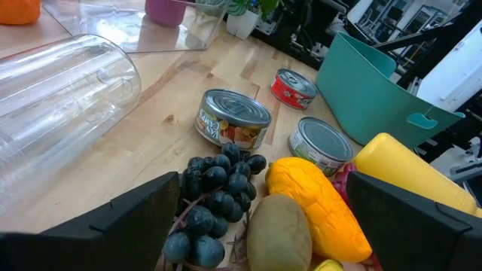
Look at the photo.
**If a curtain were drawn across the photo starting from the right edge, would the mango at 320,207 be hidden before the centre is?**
yes

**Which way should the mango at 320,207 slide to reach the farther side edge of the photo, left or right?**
left

